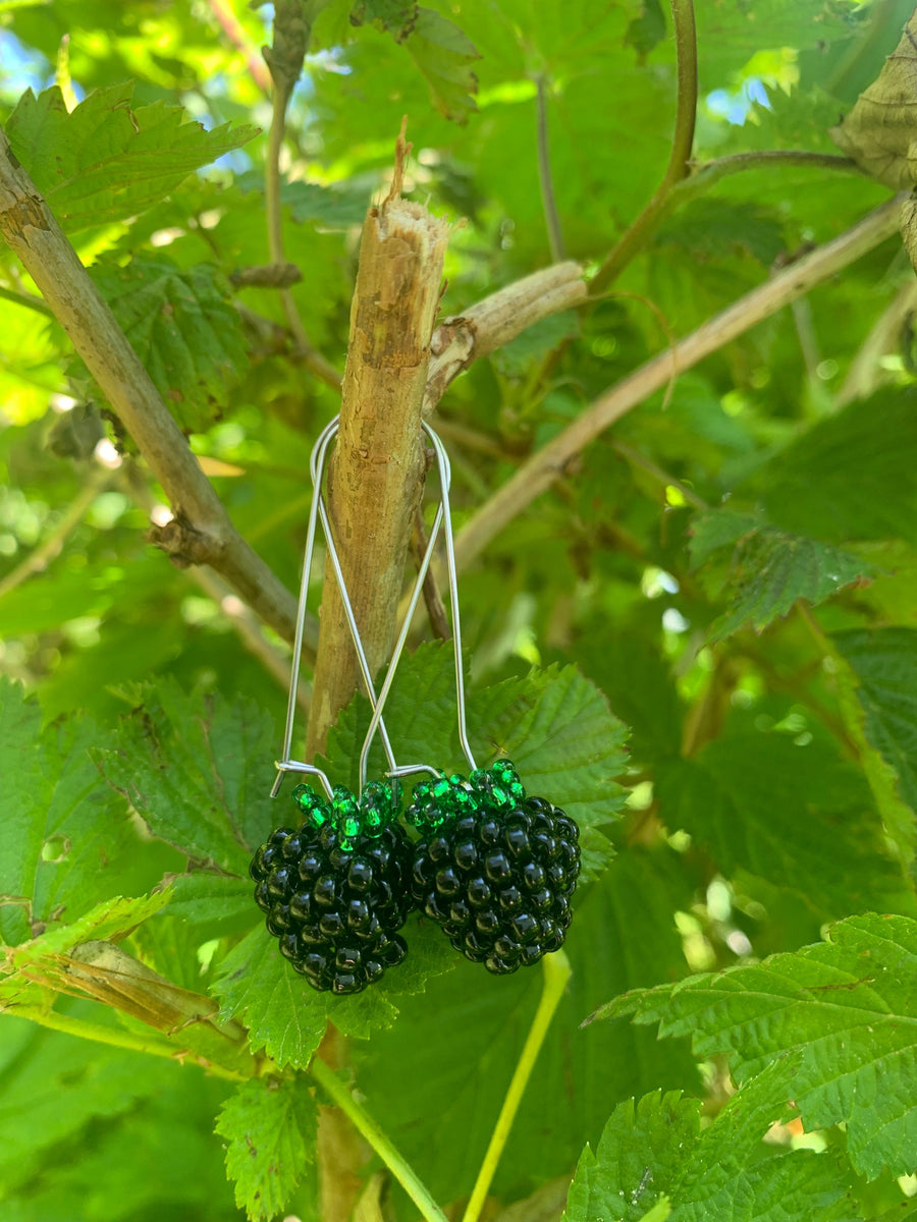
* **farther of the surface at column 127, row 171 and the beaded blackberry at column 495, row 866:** surface at column 127, row 171
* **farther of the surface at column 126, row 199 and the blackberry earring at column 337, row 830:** surface at column 126, row 199
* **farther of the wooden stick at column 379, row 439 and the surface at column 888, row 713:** surface at column 888, row 713
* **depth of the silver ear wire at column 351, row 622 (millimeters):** 144
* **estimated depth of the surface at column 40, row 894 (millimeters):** 160
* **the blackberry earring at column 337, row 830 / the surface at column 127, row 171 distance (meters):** 0.082
